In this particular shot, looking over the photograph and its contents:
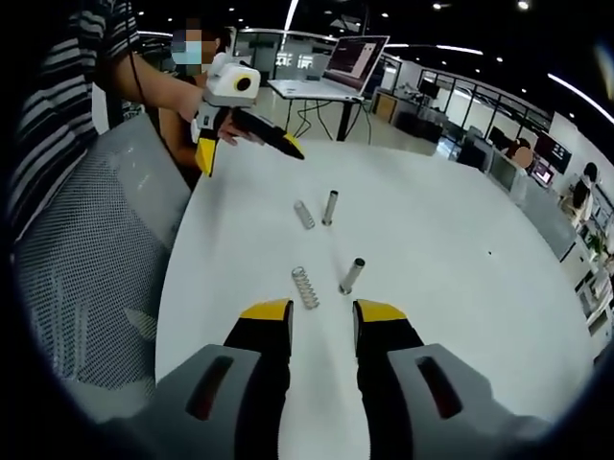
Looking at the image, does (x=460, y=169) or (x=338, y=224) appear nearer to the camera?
(x=338, y=224)

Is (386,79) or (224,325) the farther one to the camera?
(386,79)

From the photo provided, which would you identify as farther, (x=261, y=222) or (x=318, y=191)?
(x=318, y=191)

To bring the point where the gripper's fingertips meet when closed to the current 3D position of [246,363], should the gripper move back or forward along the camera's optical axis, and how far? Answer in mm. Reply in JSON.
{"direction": "back", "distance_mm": 71}

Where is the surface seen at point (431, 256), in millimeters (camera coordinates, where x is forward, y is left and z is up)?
(303, -196, -62)

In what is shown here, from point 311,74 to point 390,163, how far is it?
4881mm

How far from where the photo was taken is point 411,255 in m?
0.297

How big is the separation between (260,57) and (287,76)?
0.914 m

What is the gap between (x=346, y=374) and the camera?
154mm

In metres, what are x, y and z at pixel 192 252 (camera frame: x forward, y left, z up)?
(0.230, 0.162, -0.043)

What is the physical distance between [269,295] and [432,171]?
68.1 cm

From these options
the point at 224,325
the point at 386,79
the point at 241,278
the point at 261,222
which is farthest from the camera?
the point at 386,79

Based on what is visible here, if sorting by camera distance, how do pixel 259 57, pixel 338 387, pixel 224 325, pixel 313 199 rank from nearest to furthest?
1. pixel 338 387
2. pixel 224 325
3. pixel 313 199
4. pixel 259 57

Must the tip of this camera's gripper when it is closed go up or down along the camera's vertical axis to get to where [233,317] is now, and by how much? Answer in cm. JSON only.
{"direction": "down", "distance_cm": 3.9}

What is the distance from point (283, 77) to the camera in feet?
13.310

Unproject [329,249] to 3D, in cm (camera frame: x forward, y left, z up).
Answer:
(27.9, -1.9, -4.1)

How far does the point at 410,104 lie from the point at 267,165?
186.46 inches

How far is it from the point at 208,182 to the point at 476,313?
52.6cm

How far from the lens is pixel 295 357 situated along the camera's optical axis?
16.1 cm

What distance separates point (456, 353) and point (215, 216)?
396 millimetres

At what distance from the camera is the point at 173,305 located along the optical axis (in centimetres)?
17.0

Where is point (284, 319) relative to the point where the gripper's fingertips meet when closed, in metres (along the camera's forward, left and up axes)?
(-0.037, 0.019, 0.014)

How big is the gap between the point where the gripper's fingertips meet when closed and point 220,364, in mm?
83

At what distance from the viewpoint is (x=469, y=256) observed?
0.320m

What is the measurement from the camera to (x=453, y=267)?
0.289m

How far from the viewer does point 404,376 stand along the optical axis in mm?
46

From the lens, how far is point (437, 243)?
0.331m
